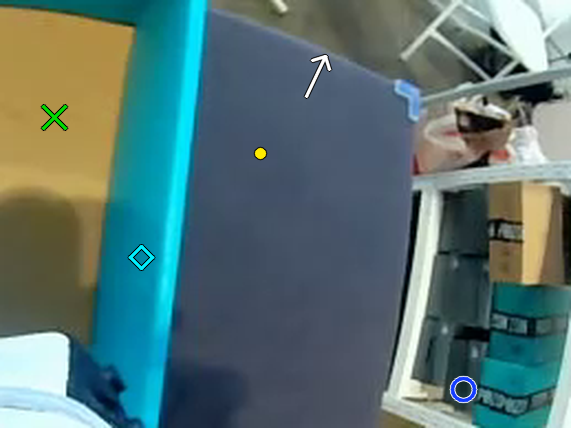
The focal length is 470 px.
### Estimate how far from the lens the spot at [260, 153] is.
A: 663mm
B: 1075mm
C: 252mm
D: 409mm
D

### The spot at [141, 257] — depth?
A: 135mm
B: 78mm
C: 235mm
C

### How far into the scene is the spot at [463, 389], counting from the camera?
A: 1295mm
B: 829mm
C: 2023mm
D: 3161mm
A

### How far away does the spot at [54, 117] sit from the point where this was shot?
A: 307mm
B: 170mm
A

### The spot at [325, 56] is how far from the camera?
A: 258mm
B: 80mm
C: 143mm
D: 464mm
D

